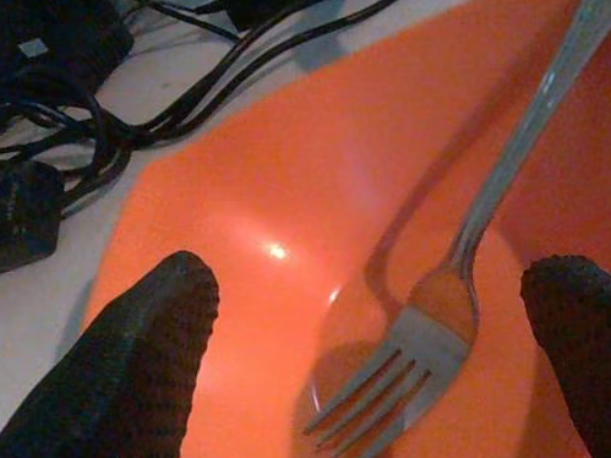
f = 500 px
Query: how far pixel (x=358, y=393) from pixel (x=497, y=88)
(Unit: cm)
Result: 11.0 centimeters
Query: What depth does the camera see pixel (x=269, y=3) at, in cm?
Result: 38.1 centimeters
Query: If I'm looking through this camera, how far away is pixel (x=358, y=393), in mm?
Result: 159 millimeters
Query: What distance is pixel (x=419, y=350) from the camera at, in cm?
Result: 15.3 centimeters
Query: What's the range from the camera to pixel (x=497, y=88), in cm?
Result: 16.1 centimeters
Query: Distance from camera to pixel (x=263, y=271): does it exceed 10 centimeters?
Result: yes
